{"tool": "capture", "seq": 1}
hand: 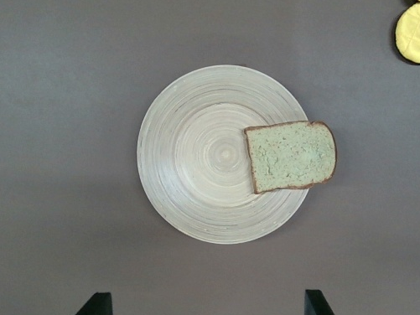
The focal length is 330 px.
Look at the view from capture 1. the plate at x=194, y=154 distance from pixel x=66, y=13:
32.8 cm
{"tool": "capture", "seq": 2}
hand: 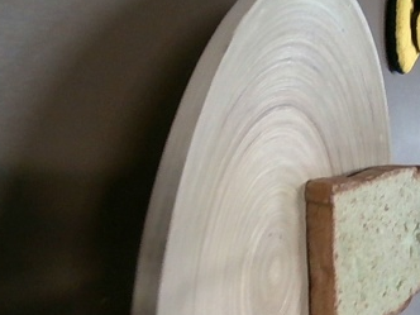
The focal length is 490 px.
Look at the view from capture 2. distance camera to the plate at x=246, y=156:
21.7 cm
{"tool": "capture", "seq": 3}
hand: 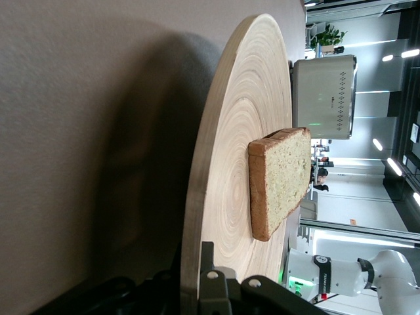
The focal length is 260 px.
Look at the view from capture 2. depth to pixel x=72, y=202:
15.6 cm
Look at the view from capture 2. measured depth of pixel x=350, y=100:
30.5 cm
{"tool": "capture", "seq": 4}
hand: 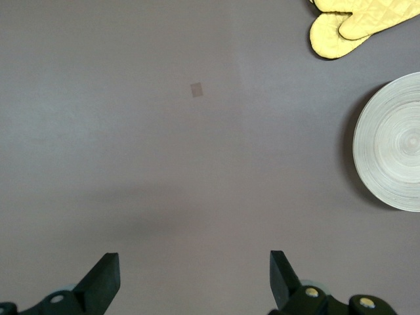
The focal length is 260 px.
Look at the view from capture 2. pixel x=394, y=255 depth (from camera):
33.2 cm
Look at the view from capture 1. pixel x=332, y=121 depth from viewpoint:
56.3 cm
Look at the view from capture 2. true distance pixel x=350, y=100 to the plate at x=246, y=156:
11.9 cm
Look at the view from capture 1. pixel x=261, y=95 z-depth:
54.4 cm
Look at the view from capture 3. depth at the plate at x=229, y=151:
21.2 cm
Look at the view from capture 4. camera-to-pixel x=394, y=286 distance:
61.1 cm
